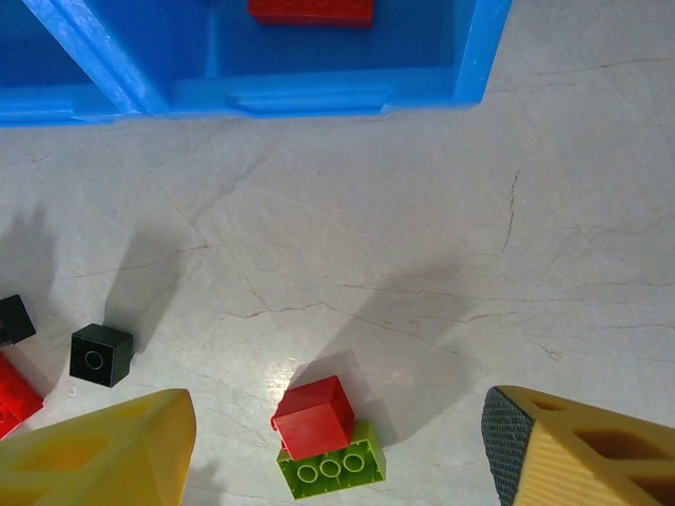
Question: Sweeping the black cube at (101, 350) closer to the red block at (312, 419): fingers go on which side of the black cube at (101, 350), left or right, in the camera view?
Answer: left

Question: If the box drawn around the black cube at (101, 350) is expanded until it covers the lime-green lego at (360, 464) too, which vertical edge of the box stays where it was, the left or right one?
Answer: left

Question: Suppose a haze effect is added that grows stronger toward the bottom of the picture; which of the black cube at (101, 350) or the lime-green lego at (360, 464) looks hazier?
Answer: the lime-green lego

